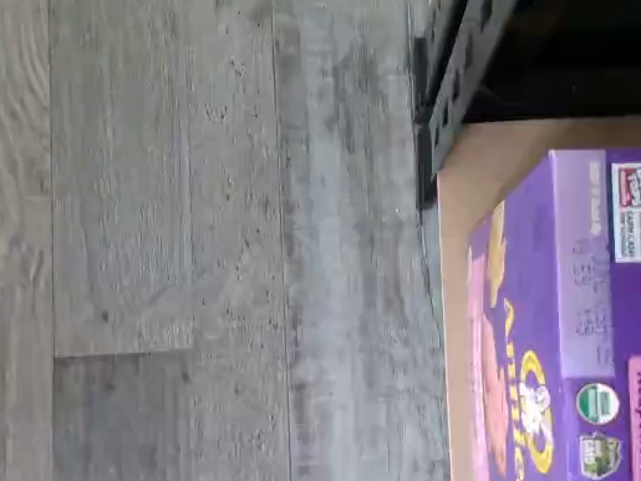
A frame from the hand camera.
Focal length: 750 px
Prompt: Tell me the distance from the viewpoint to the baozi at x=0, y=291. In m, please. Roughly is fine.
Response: I don't see a baozi.

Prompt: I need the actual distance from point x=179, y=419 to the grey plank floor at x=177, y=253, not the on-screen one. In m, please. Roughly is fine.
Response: Roughly 0.10 meters.

